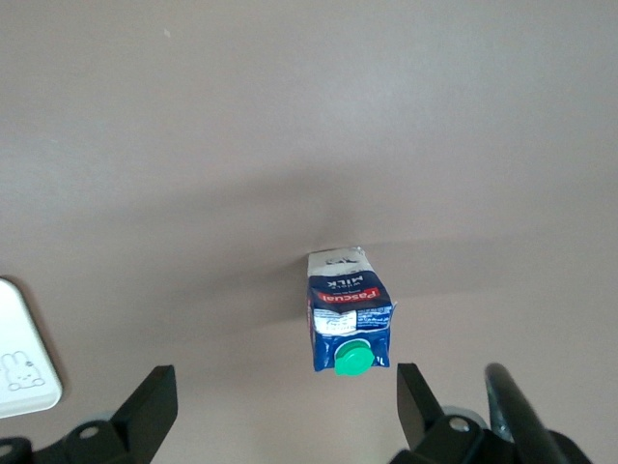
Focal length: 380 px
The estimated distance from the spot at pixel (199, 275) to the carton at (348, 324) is 28.3 cm.
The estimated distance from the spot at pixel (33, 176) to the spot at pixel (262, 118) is 32.2 cm.
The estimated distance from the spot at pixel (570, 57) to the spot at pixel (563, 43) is 1.9 cm.
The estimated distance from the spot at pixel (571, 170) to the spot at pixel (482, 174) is 11.1 cm.
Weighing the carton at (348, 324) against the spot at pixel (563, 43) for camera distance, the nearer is the carton at (348, 324).
